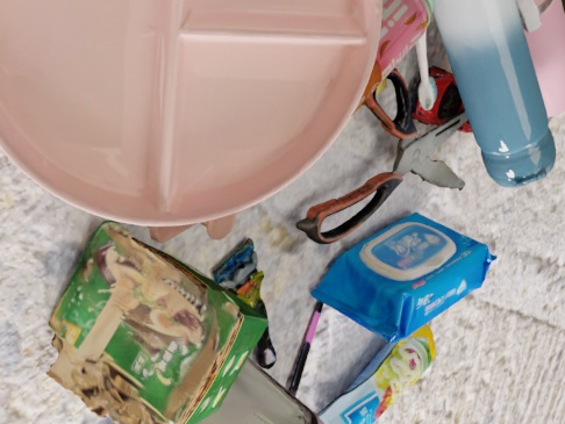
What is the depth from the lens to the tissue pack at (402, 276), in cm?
93.9
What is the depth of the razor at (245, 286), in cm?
86.1
